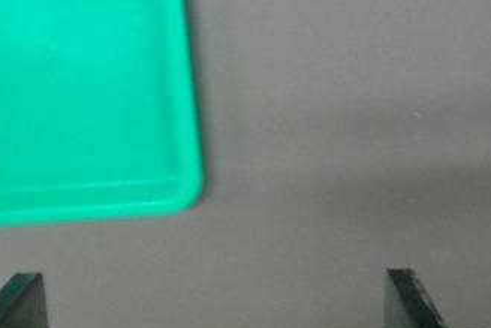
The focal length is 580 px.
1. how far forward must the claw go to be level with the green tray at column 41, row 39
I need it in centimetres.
Roughly 39.2 cm.
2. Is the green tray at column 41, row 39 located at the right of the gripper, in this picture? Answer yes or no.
No
